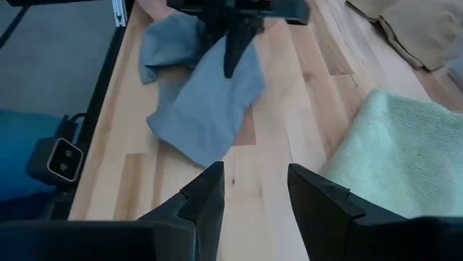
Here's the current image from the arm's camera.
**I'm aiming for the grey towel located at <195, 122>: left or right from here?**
left

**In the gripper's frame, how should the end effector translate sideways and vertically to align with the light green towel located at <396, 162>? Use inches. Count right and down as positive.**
6.7, 2.6

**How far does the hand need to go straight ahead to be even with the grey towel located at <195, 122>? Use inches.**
7.1

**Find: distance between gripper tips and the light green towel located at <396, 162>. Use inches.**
8.9

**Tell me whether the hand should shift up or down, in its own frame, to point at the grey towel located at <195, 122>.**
down

